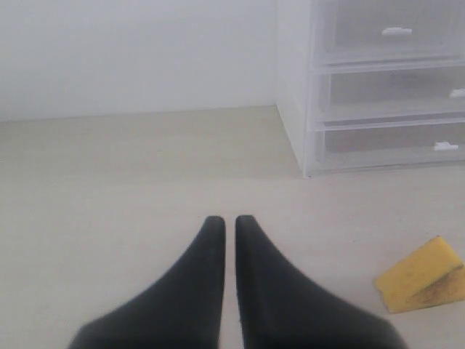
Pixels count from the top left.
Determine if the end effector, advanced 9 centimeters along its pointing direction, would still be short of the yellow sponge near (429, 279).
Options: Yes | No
Yes
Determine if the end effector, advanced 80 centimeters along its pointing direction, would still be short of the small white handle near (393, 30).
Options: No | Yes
No
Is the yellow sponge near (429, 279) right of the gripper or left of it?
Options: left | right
right
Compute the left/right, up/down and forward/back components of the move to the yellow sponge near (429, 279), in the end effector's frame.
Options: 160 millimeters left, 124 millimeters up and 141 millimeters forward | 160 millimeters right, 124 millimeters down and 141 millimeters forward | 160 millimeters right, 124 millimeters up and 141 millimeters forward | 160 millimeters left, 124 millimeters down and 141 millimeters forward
160 millimeters right, 124 millimeters down and 141 millimeters forward
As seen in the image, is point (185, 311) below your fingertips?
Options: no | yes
yes
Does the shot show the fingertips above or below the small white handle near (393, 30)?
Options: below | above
below
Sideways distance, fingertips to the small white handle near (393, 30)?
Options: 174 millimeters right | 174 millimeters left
174 millimeters right
